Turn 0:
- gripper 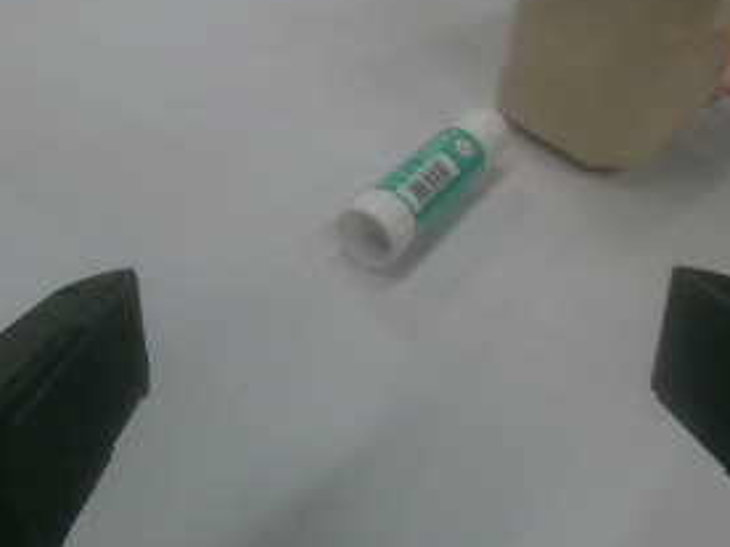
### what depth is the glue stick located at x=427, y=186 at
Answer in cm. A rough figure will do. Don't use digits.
Twenty-one centimetres

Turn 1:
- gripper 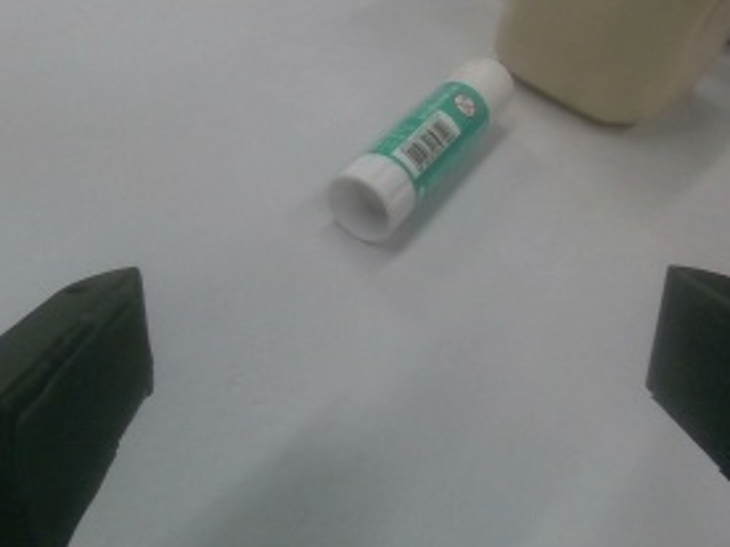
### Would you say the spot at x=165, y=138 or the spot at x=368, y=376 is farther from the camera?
The spot at x=165, y=138

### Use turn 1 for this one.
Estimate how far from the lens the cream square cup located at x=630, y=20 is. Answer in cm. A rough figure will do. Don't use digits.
Twenty-one centimetres

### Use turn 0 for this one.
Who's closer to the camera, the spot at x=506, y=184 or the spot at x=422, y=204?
The spot at x=422, y=204

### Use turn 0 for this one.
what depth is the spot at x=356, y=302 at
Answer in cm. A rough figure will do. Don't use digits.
Twenty centimetres

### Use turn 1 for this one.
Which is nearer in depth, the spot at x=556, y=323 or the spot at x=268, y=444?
The spot at x=268, y=444

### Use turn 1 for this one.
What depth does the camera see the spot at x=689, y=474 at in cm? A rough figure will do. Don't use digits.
Fifteen centimetres

